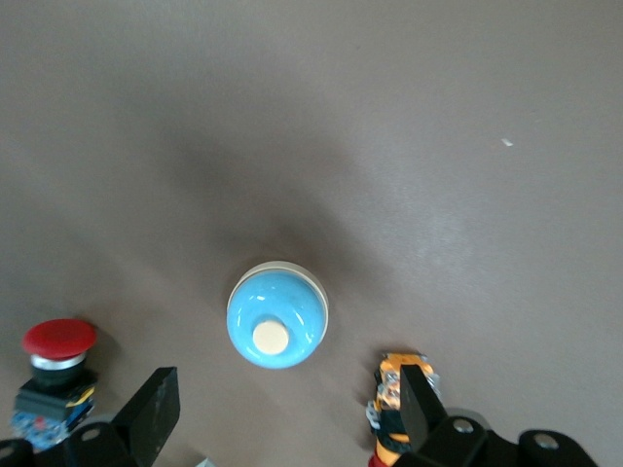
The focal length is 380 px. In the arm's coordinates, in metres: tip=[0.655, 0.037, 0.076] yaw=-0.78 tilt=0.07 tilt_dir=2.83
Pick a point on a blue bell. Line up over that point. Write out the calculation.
Blue bell: pixel (277, 313)
Going straight down, the gripper lands at: (298, 332)
Error right in the image ≈ -0.011 m
Error up in the image ≈ 0.010 m
Image right, in the arm's axes = (cos(yaw), sin(yaw)) = (cos(-0.78), sin(-0.78)) = (0.711, -0.703)
Image up, in the arm's axes = (-sin(yaw), cos(yaw)) = (0.703, 0.711)
Move = error right * image right + error up * image up = -0.011 * (0.711, -0.703) + 0.010 * (0.703, 0.711) = (-0.001, 0.015) m
Goal = tip + move = (0.655, 0.037) + (-0.001, 0.015) = (0.654, 0.052) m
Length of the move = sqrt((-0.001)^2 + 0.015^2) = 0.015 m
Lined up already (within 0.02 m)? 0.015 < 0.02, so yes
